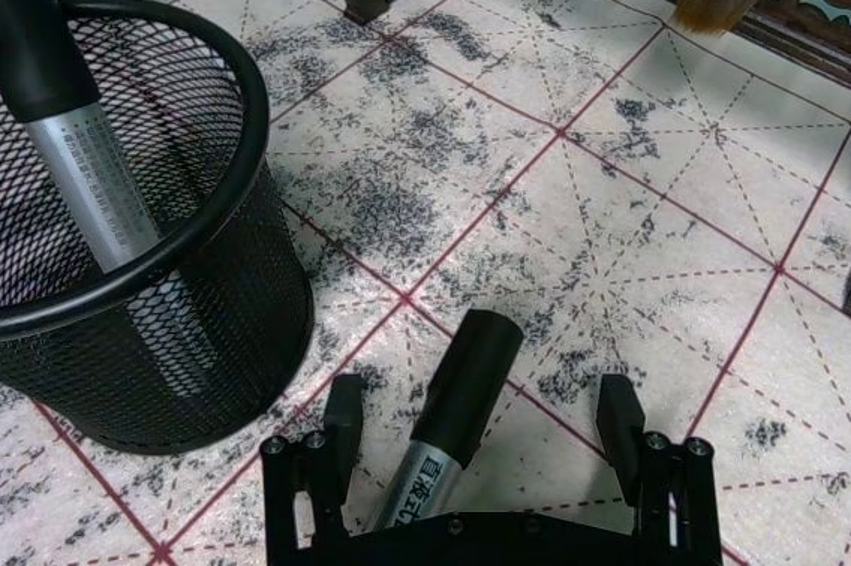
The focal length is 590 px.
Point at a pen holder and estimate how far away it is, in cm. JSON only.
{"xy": [171, 355], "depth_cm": 13.1}
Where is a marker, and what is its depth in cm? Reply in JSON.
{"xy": [460, 411], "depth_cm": 16.9}
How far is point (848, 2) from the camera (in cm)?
19.4
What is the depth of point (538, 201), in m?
0.231
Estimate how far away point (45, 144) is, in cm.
13.2
